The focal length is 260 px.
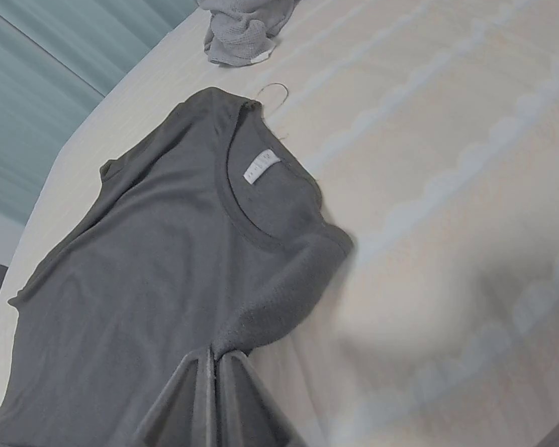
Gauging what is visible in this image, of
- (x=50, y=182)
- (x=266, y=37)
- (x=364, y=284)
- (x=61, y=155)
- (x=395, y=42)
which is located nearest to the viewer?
(x=364, y=284)

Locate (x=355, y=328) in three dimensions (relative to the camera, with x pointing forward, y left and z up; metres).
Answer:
(0.133, -0.041, -0.054)

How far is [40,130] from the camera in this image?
120.2 cm

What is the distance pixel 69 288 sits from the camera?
10.98 inches

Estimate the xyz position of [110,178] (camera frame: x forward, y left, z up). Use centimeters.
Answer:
(31.1, 23.5, 6.5)

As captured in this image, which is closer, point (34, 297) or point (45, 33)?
point (34, 297)

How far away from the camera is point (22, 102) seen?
1.012 metres

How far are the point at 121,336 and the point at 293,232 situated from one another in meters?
0.178

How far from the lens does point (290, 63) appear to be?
0.274 meters

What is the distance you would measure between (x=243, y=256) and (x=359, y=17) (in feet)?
0.962

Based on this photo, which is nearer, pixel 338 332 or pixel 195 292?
pixel 338 332

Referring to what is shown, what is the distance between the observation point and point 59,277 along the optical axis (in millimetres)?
313

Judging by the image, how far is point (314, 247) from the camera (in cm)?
13.9

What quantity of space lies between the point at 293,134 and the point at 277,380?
0.601ft

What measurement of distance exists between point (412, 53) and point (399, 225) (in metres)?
0.156

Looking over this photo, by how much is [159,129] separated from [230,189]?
186 mm

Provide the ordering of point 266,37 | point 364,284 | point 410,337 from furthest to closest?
point 266,37 > point 364,284 > point 410,337

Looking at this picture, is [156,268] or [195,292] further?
[156,268]

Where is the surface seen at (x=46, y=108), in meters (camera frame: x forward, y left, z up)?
(1.118, 1.421, 0.748)

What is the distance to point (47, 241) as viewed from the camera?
43.9cm

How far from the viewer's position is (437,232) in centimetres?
13.5

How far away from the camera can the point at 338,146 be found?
191 millimetres

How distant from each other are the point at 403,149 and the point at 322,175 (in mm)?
56
